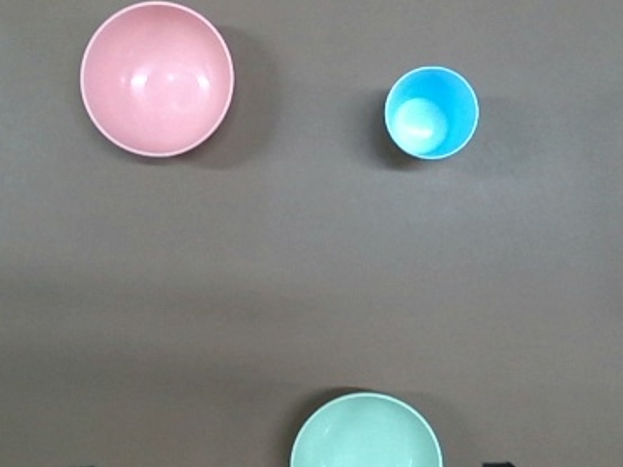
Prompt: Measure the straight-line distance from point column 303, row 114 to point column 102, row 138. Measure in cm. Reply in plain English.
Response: Looks like 19.1 centimeters.

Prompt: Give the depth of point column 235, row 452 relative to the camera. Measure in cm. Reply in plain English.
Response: Its depth is about 62.3 centimeters.

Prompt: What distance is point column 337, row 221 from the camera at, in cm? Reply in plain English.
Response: Its depth is about 60.9 centimeters.

